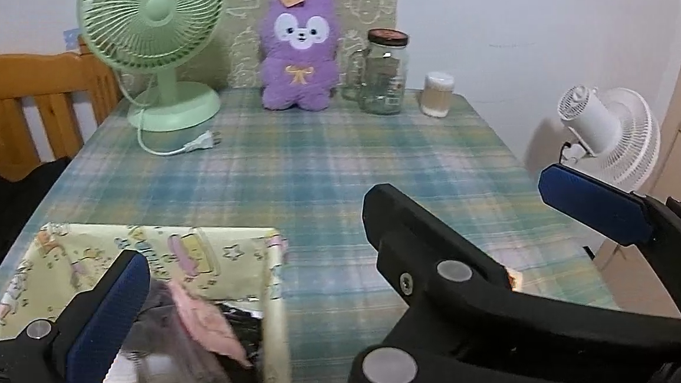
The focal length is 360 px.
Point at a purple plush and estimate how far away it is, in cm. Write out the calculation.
Pixel: (300, 38)
Edges: (299, 5), (299, 107)
Size in pixels = 107 - 5 = 102 px
Real size ≈ 18.0 cm
Distance from the camera = focal length * real size / size in pixels = 360 * 18.0 / 102 = 63.5 cm
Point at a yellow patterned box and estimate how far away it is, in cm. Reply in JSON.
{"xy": [219, 263], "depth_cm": 26.2}
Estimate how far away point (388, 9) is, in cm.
63.8
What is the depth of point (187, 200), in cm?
42.8
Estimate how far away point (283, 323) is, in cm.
19.3
